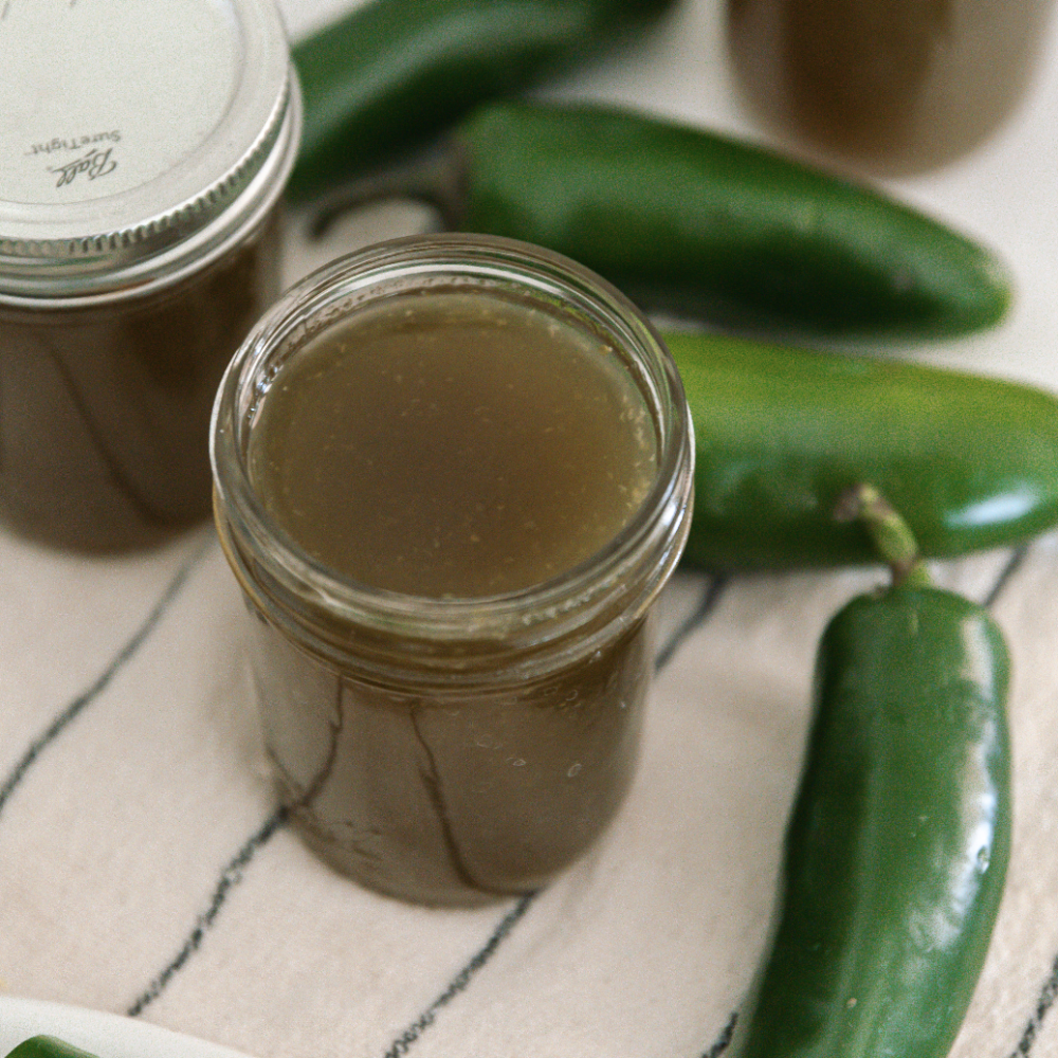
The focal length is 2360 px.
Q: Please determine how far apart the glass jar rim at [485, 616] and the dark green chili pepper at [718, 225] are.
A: 0.146 m
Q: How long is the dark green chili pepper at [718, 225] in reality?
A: 0.104 m
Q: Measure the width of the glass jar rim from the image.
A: 0.066 m
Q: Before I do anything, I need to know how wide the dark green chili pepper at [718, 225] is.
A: 0.032 m
